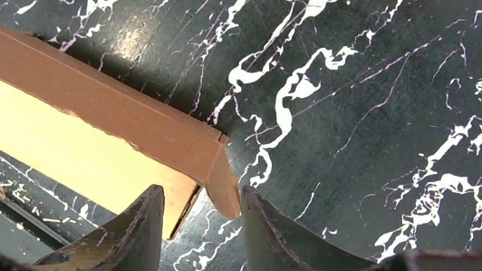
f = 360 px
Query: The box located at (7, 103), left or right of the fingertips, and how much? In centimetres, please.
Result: left: 11.1 centimeters
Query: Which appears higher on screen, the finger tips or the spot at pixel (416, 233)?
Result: the finger tips
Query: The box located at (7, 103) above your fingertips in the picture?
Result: yes
